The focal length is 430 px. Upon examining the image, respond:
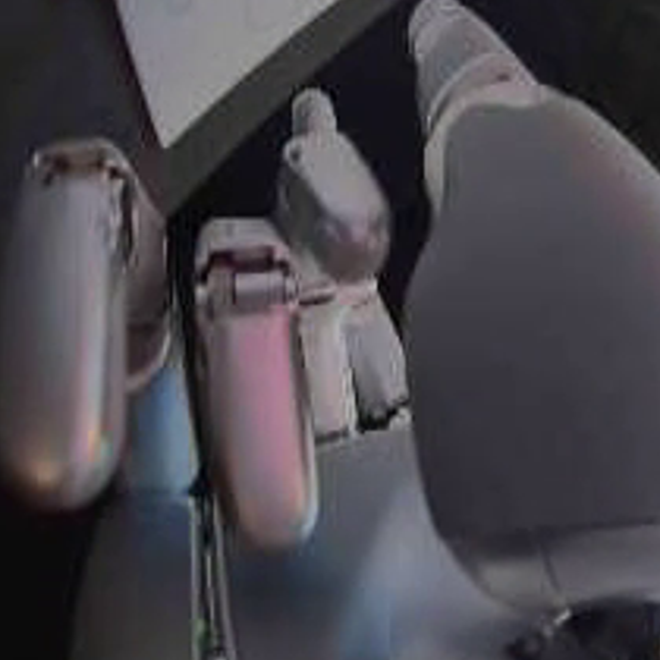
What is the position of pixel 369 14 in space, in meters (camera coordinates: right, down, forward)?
(0.027, -0.216, 0.319)

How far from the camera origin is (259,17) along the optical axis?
0.186 m

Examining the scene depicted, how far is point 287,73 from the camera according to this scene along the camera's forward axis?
28.2 cm

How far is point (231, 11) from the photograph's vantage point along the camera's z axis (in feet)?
0.535

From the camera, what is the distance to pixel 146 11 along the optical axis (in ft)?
0.410

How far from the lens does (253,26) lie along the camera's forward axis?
18.9 cm

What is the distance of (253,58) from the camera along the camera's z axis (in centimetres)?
21.3

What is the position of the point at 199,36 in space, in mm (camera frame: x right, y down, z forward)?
(-61, -96, 161)

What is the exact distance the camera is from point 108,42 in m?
0.134

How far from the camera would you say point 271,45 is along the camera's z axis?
0.220 m

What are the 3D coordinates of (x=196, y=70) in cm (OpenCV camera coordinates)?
(-6.6, -9.2, 17.9)

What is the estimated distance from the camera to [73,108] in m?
0.145
